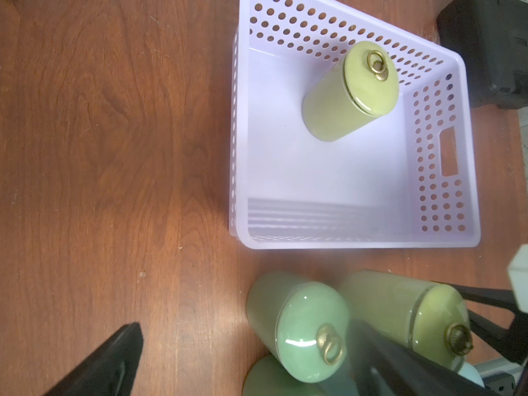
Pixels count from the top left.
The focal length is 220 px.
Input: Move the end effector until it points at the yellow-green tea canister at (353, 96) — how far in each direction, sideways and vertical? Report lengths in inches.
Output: 4.6 inches to the right, 3.0 inches up
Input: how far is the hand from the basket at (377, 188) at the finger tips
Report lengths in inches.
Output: 13.1 inches
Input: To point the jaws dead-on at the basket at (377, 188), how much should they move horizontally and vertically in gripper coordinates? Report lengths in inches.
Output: 8.1 inches to the right, 2.0 inches down
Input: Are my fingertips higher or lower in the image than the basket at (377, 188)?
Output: lower
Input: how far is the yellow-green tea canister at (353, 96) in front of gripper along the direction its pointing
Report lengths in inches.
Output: 8.0 inches
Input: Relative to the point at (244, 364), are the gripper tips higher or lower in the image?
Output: higher
